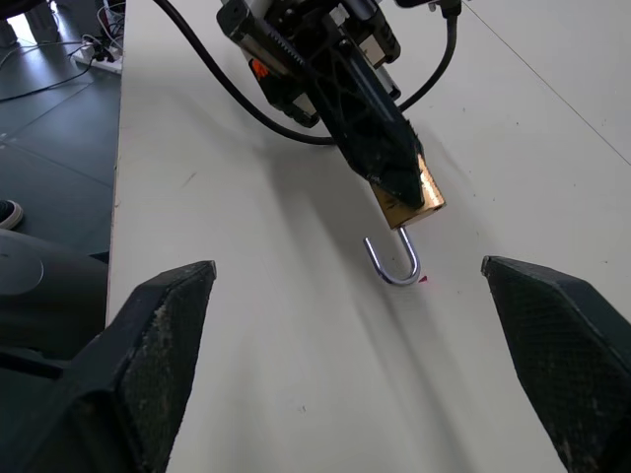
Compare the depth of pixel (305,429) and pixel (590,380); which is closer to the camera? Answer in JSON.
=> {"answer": "pixel (590,380)"}
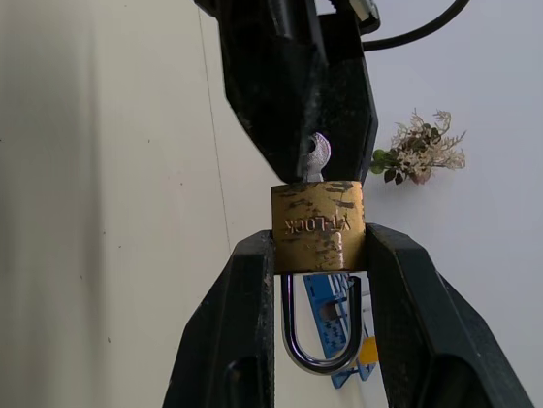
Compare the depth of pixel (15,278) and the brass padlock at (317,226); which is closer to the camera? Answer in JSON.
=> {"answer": "brass padlock at (317,226)"}
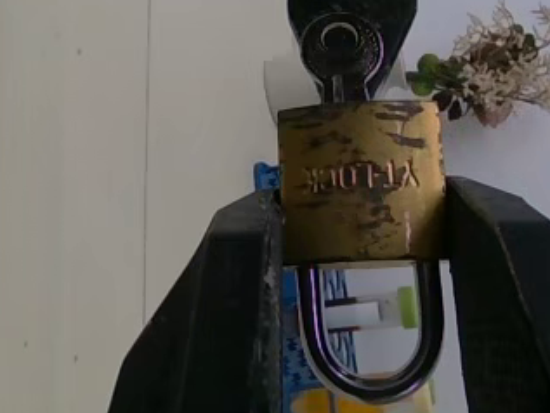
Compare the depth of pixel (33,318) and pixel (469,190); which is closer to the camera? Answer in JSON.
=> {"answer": "pixel (469,190)"}
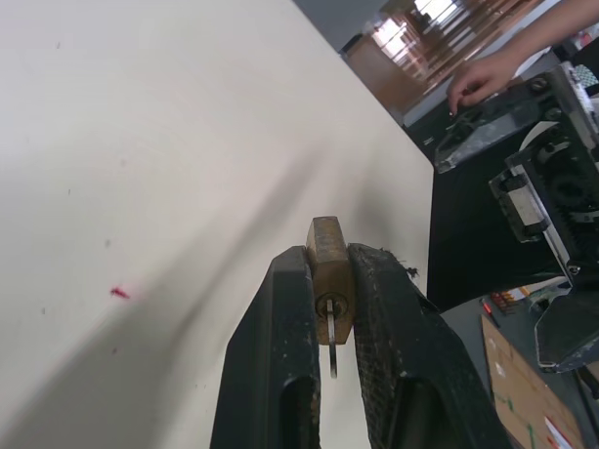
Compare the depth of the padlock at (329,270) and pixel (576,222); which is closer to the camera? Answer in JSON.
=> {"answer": "padlock at (329,270)"}
